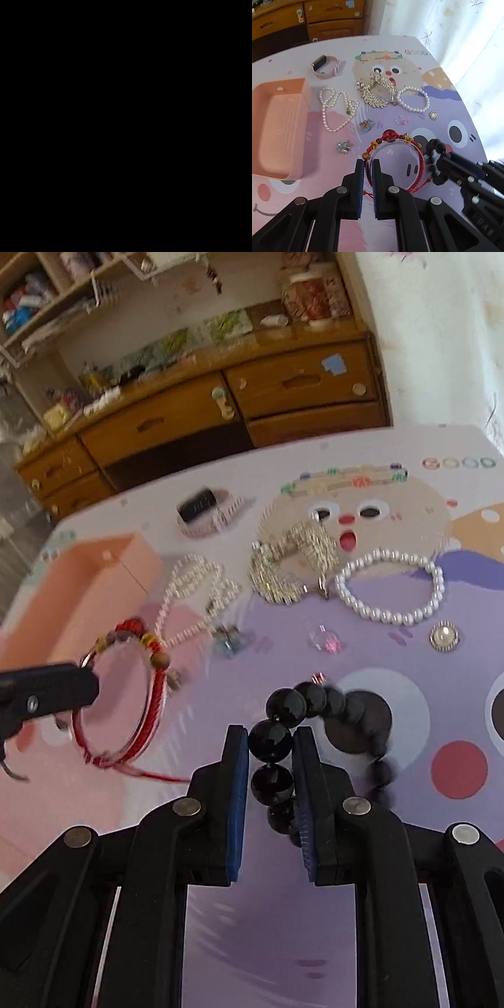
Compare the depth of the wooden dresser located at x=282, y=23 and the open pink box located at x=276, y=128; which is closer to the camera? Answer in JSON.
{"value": "open pink box"}
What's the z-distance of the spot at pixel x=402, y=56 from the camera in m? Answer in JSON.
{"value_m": 0.353}
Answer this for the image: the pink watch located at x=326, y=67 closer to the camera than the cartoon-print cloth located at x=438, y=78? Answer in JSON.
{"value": true}
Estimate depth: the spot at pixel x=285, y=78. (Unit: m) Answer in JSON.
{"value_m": 0.262}
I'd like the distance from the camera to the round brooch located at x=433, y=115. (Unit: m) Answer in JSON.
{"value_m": 0.289}
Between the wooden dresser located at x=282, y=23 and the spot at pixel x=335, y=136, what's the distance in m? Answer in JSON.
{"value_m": 0.794}
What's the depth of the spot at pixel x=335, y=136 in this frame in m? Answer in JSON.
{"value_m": 0.234}
